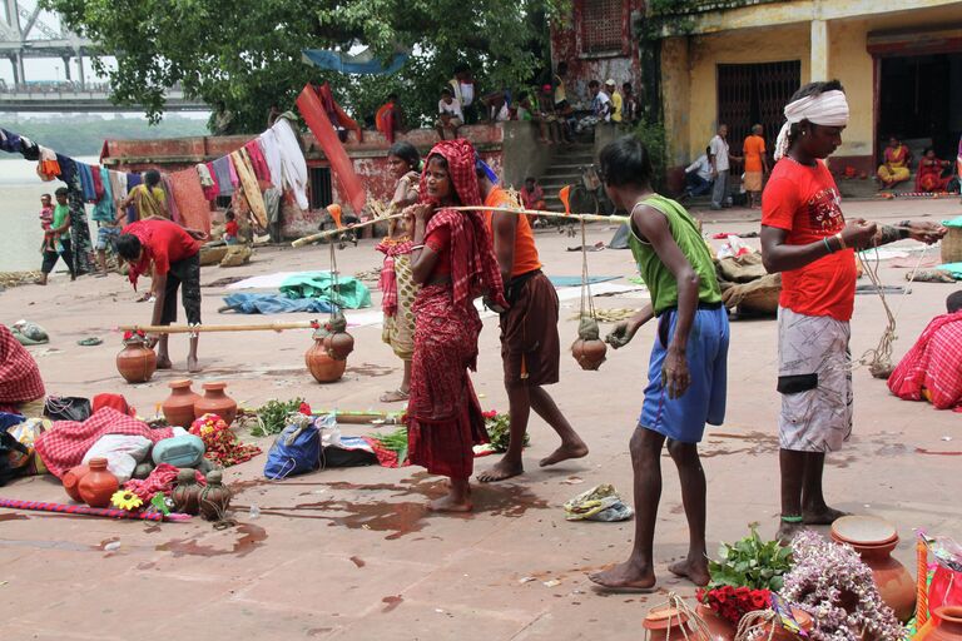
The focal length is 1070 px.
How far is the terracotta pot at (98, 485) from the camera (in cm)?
568.8
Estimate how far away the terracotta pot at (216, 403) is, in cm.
716.8
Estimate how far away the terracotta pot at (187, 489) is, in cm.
549.6
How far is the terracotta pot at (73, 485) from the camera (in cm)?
579.7
